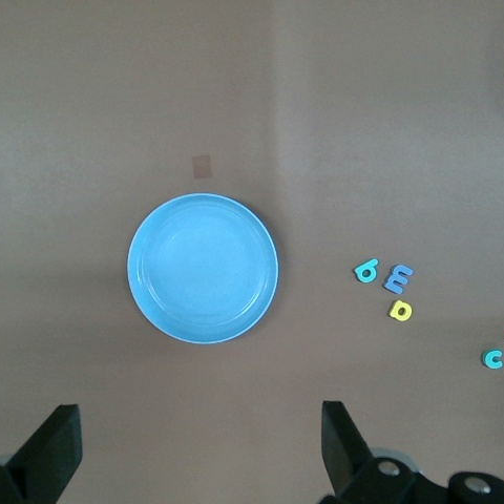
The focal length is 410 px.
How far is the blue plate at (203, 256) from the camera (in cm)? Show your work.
Real size ≈ 19.8 cm
Edge pixels: (202, 193), (202, 342)
Size in pixels = 342 - 193 = 149 px
Depth = focal length × real size / size in pixels = 410 × 19.8 / 149 = 54.5 cm
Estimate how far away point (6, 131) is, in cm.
55.0
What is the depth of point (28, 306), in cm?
57.6
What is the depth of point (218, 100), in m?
0.53
